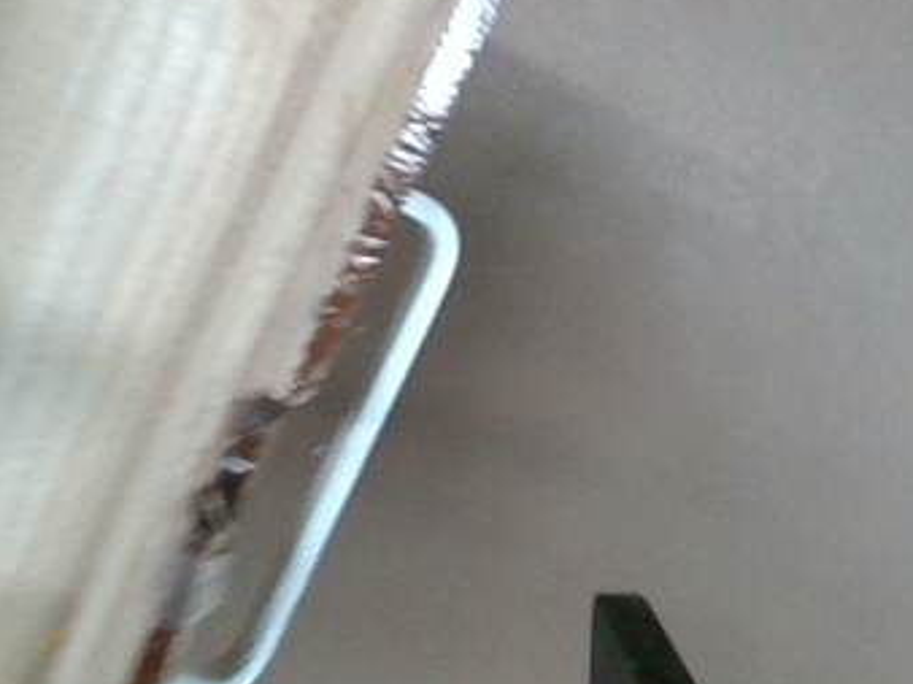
camera image wise should i go up or down to be aiming at the white handle at pixel 228,674
=> Nudge it down.
In which direction and by how much should the end effector translate sideways to align with the white handle at pixel 228,674?
=> 27 mm to the left, more or less.
Along the direction of approach, how far does the white handle at pixel 228,674 lie ahead of the tips?
=> Still 150 mm.
